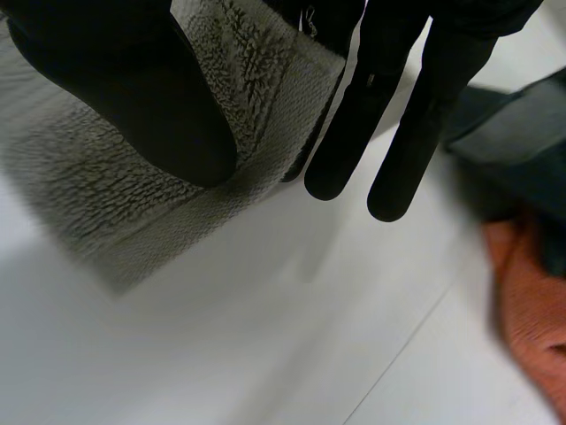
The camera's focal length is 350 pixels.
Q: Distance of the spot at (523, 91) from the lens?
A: 0.200 meters from the camera.
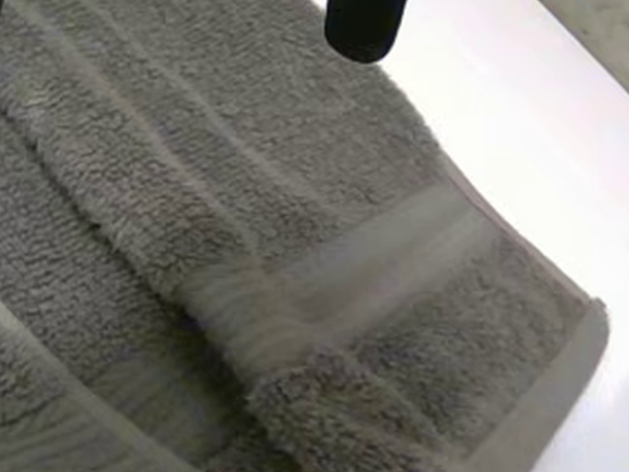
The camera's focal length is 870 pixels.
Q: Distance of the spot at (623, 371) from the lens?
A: 0.353 meters from the camera.
